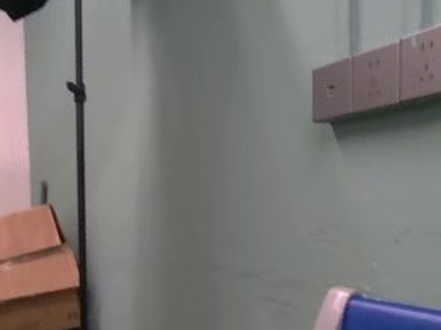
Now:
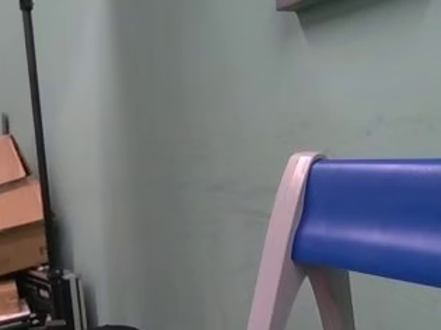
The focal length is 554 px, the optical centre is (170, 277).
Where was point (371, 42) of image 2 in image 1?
[401, 159]
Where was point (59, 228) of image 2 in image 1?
[89, 296]
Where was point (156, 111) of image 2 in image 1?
[192, 197]
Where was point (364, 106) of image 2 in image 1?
[393, 216]
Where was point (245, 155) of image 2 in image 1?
[277, 248]
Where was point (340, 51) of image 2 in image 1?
[372, 163]
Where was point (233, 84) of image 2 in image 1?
[268, 181]
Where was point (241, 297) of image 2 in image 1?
out of view
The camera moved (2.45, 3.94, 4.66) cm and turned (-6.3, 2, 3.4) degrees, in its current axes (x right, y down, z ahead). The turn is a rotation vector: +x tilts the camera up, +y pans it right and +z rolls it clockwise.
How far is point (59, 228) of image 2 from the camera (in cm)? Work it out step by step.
In image 1: (89, 296)
Lens distortion: small
Corrected for the turn = (89, 296) rotated by (6.3, -2, -3.4) degrees = (68, 240)
Shift in y = 240 - 228 = 12 px
Pixels from centre = 240 - 277 = -37 px
Depth = (focal length · move down - pixels from centre · move ahead) / shift = (554 · 3.94 - (-37) · 4.66) / 12 = (2182.76 - (-172.42)) / 12 = 2355.18 / 12 = 196.3 cm
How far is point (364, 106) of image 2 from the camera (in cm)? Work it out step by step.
In image 1: (393, 216)
Lens distortion: small
Corrected for the turn = (393, 216) rotated by (6.3, -2, -3.4) degrees = (369, 142)
Shift in y = 142 - 106 = 36 px
Pixels from centre = 142 - 277 = -135 px
Depth = (focal length · move down - pixels from centre · move ahead) / shift = (554 · 3.94 - (-135) · 4.66) / 36 = (2182.76 - (-629.1)) / 36 = 2811.86 / 36 = 78.1 cm
